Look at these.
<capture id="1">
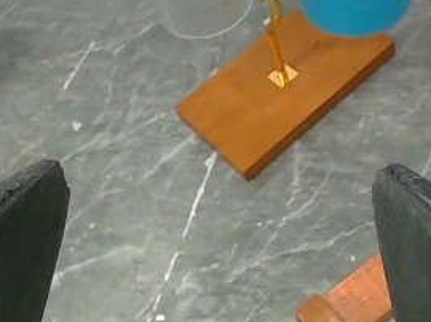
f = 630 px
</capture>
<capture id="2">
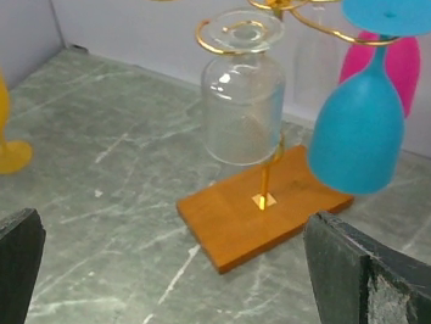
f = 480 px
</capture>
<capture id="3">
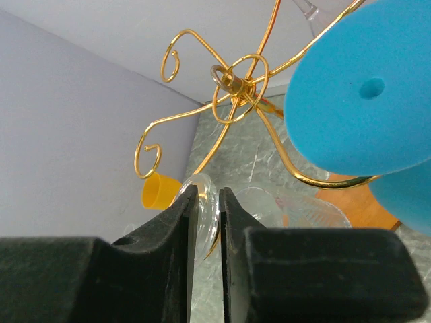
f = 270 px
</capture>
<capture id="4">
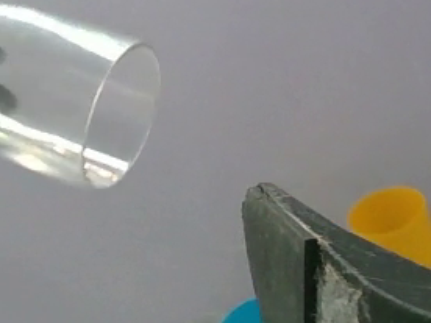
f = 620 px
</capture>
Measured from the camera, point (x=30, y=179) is 80.4 cm away.
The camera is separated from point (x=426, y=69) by 83.6 cm.
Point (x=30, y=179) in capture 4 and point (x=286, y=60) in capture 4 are 37.1 cm apart.
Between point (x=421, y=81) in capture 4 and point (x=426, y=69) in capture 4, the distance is 1.8 cm.
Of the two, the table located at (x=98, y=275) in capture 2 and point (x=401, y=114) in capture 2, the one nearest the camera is point (x=401, y=114) in capture 2.
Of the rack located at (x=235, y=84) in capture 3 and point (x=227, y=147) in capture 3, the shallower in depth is the rack located at (x=235, y=84) in capture 3.
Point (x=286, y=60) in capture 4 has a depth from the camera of 79.9 cm.
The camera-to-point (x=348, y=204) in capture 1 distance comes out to 57.8 cm.
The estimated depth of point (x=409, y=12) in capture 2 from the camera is 36.5 cm.
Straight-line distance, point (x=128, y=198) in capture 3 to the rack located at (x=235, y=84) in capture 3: 63.3 cm.
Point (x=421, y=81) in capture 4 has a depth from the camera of 84.1 cm.
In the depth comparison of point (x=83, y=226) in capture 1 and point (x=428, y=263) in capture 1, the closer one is point (x=428, y=263) in capture 1.
